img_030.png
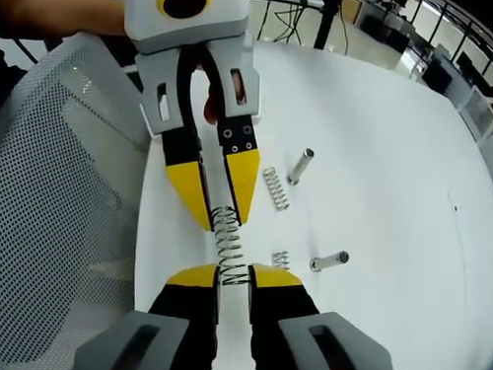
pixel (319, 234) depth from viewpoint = 23.0cm.
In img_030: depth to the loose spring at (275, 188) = 24.7cm.
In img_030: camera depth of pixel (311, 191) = 25.6cm.
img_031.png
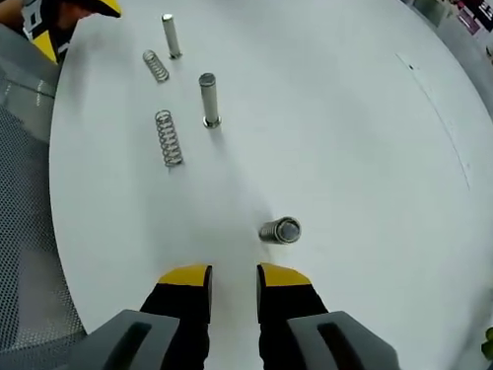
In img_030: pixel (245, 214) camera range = 13.0cm.
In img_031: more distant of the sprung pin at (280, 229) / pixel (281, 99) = Pixel (281, 99).
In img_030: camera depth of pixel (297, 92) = 35.1cm.
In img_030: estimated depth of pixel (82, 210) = 18.1cm.
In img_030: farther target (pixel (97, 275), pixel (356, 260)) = Pixel (356, 260).
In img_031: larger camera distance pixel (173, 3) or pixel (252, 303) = Pixel (173, 3).
